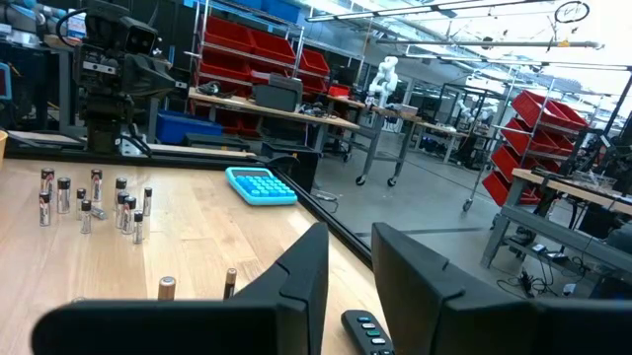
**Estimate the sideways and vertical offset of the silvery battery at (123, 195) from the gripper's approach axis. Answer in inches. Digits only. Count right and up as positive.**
[-10.5, -4.5]

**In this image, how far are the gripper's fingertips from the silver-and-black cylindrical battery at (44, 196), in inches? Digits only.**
17.5

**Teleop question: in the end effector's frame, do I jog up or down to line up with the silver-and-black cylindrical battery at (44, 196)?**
down

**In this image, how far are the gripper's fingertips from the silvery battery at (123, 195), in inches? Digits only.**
16.2

